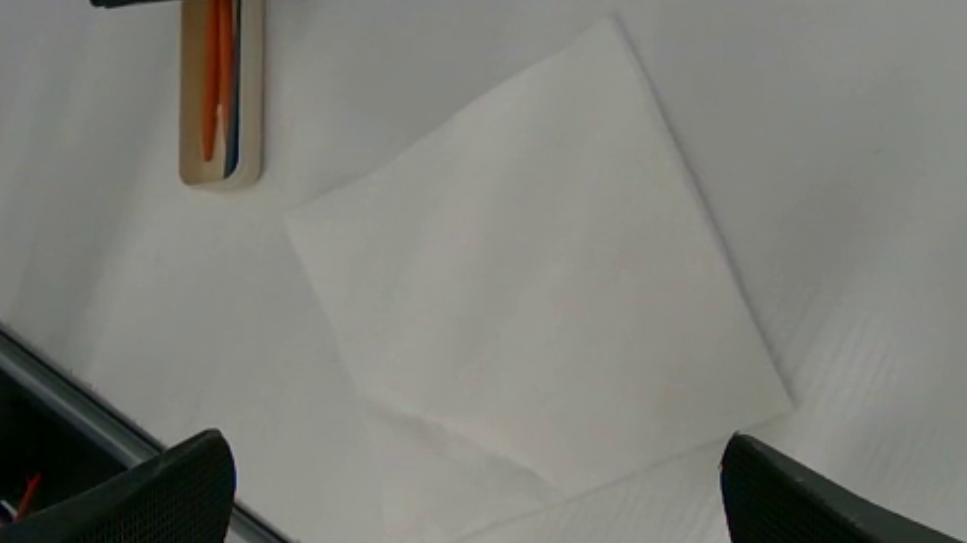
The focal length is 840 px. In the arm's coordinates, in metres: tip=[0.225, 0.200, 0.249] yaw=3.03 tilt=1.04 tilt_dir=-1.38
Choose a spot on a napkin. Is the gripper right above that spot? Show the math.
Napkin: at (537, 277)
Going straight down, the gripper lands at: (729, 440)
Offset right in the picture ≈ -0.087 m
Offset up in the picture ≈ 0.077 m
Picture right, in the arm's axes = (cos(yaw), sin(yaw)) = (cos(3.03), sin(3.03)) = (-0.994, 0.111)
Picture up, in the arm's axes = (-sin(yaw), cos(yaw)) = (-0.111, -0.994)
Move = offset right · picture right + offset up · picture up = -0.087 · (-0.994, 0.111) + 0.077 · (-0.111, -0.994) = (0.078, -0.086) m
New position = tip + move = (0.225, 0.200) + (0.078, -0.086) = (0.303, 0.114) m
Distance to move = √(0.078² + (-0.086)²) = 0.116 m
Lined up (within 0.02 m)? 0.116 ≥ 0.02, so no
